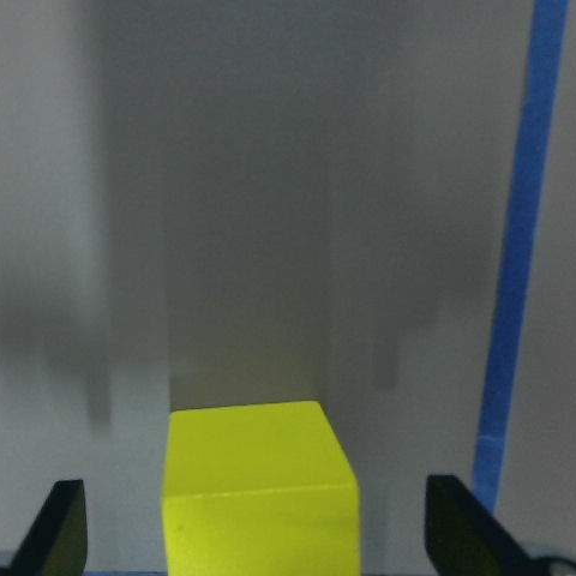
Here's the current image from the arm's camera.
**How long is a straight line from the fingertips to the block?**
0.018 m

